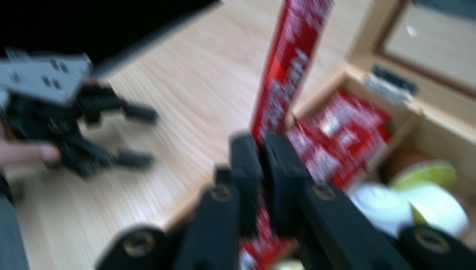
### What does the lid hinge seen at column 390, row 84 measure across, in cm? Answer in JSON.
{"estimate_cm": 2.0}

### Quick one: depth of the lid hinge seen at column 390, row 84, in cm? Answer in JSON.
{"estimate_cm": 20.6}

